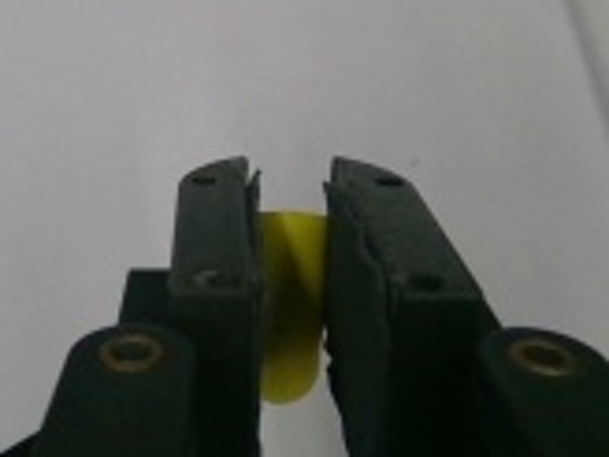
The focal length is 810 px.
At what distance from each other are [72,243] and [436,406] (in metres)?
0.111

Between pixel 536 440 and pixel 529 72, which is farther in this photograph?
pixel 529 72

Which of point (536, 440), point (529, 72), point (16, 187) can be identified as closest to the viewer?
point (536, 440)

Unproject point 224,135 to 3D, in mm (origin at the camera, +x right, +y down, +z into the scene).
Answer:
(-18, -20, 175)

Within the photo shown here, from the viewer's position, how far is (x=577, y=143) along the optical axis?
0.610ft

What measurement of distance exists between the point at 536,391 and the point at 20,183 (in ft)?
0.426

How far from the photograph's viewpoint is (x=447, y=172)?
18.0 centimetres

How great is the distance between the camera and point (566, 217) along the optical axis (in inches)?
7.16

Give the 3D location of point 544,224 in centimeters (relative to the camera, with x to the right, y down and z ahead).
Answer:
(5.1, -0.1, 18.1)

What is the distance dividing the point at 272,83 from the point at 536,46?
0.201 feet

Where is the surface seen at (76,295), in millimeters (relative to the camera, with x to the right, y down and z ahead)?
(-47, 14, 164)

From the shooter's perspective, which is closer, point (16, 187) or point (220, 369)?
point (220, 369)

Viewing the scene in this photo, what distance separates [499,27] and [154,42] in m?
0.079

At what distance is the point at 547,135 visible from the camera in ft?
0.607

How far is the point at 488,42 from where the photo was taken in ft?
0.615

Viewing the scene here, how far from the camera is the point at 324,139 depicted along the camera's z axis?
178 millimetres

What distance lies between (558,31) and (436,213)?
5.3cm

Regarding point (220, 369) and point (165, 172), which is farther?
point (165, 172)

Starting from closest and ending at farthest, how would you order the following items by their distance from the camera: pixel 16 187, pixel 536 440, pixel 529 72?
pixel 536 440 → pixel 16 187 → pixel 529 72

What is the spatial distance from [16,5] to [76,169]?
0.135ft

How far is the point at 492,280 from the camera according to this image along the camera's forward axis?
0.177 m

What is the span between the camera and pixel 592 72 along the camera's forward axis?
0.190m

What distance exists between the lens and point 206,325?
7.0 centimetres
